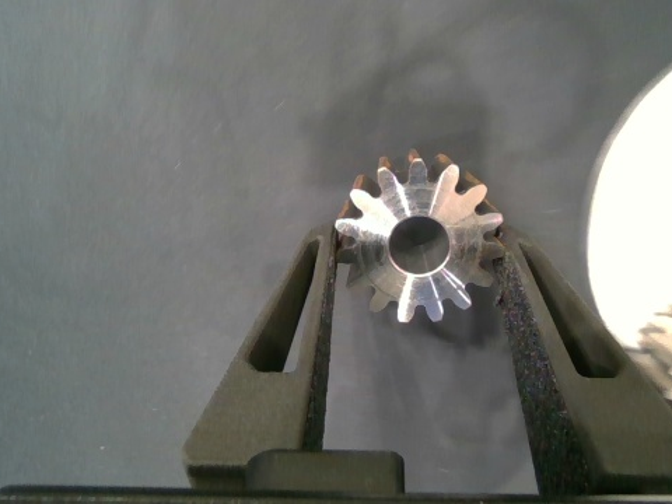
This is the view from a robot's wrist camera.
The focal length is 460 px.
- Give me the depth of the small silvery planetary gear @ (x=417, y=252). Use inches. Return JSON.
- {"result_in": 4.9}
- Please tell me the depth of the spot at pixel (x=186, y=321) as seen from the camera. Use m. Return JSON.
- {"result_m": 0.173}
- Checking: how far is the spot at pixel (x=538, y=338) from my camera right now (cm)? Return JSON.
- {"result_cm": 8.5}
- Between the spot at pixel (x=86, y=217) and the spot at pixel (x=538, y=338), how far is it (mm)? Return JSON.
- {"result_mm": 153}
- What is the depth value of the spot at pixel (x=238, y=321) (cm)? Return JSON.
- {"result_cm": 17.1}
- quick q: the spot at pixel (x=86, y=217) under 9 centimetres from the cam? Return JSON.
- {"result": false}
